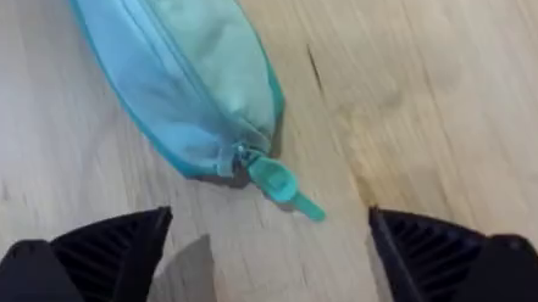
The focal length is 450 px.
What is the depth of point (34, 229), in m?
0.276
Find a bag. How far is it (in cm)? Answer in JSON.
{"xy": [172, 39], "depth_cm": 19.6}
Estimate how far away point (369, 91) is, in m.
0.282
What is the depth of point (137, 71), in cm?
21.9
